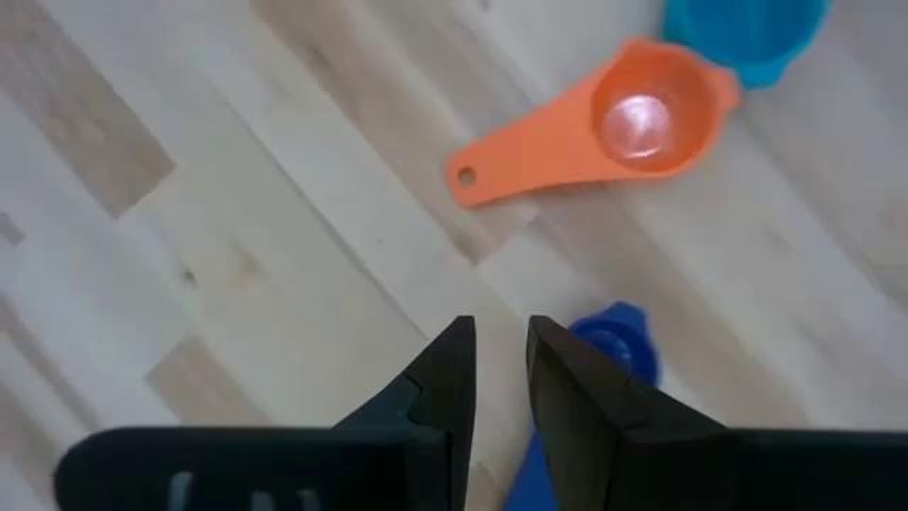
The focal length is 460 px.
### Which direction, right or left, do you sweep the small orange plastic measuring cup at (x=632, y=125) to get it farther from the gripper, as the camera sees it?
right

### Calling sorted(objects, key=lambda o: o.y) on pixel coordinates with y pointing down, which is last, the light blue cup at (x=748, y=34) or the small orange plastic measuring cup at (x=632, y=125)?
the small orange plastic measuring cup

### Which side of the gripper, right or left, faces away from the light blue cup at (x=748, y=34) in the camera image?
left

### From the camera's view, to which side is the light blue cup at (x=748, y=34) displaced from the gripper, left or right?
right

